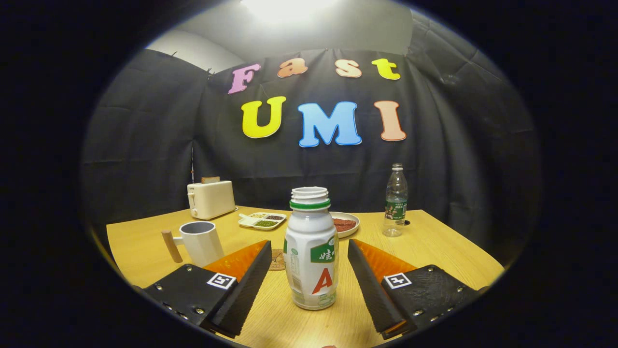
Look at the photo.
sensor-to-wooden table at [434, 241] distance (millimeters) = 286
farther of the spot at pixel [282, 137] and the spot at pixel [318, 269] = spot at pixel [282, 137]
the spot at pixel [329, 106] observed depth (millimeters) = 829
